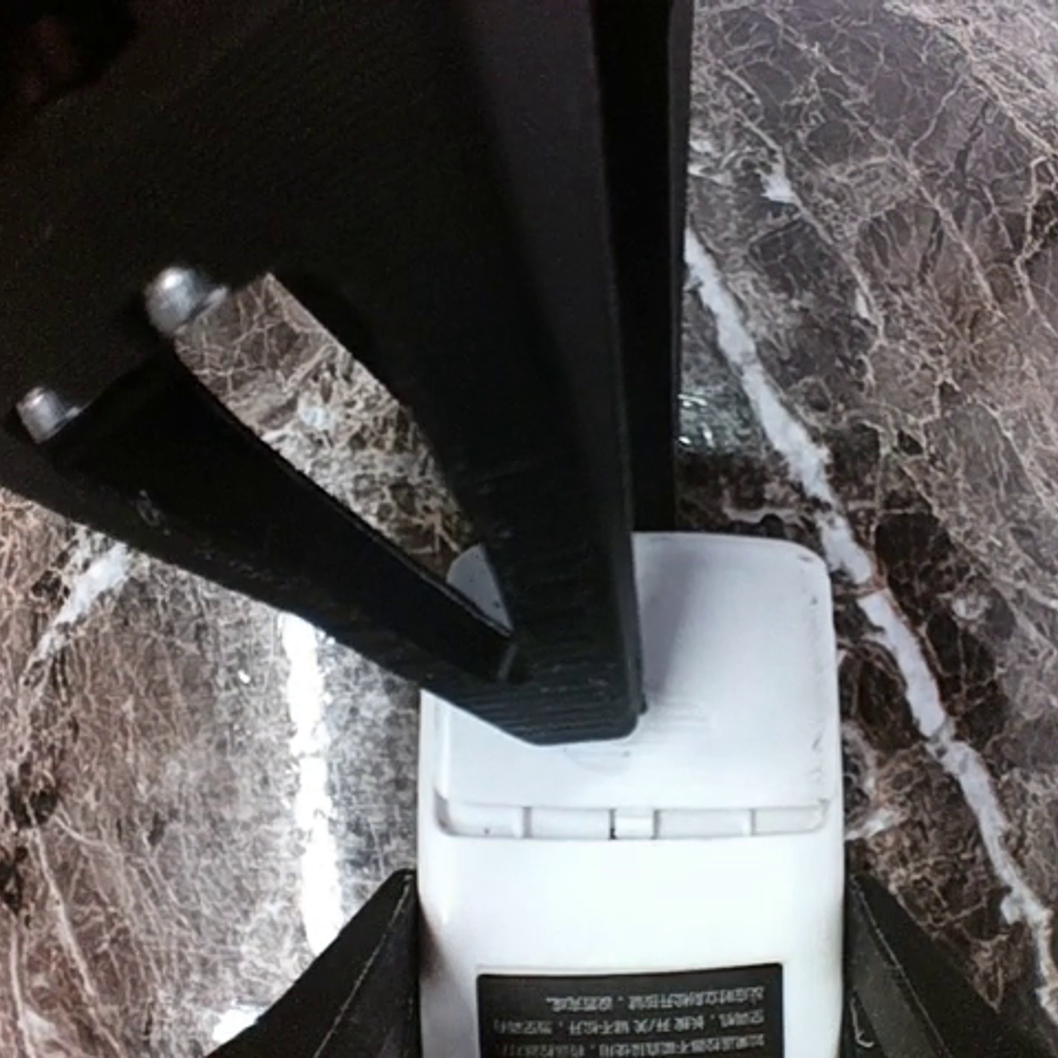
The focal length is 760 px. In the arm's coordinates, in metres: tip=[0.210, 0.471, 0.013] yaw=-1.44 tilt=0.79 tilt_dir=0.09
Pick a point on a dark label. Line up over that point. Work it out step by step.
Dark label: at (702, 1012)
Spot straight below the gripper: (637, 914)
Gap right in the picture ≈ 0.008 m
Gap up in the picture ≈ -0.011 m
Picture right, in the arm's axes = (cos(yaw), sin(yaw)) = (cos(-1.44), sin(-1.44)) = (0.130, -0.991)
Picture up, in the arm's axes = (-sin(yaw), cos(yaw)) = (0.991, 0.130)
Move = gap right × picture right + gap up × picture up = 0.008 × (0.130, -0.991) + (-0.011) × (0.991, 0.130) = (-0.010, -0.009) m
Goal = tip + move = (0.210, 0.471) + (-0.010, -0.009) = (0.200, 0.462) m
Length of the move = √((-0.010)² + (-0.009)²) = 0.013 m
Already lined up (within 0.02 m)? 0.013 < 0.02, so yes
